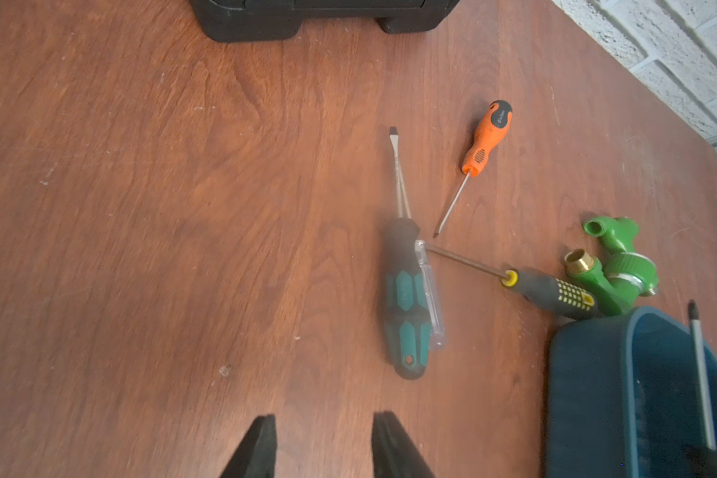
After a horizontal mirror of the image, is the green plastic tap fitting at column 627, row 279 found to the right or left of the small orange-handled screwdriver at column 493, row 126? left
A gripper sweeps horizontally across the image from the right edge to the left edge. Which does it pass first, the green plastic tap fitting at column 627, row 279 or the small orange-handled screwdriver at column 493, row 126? the green plastic tap fitting
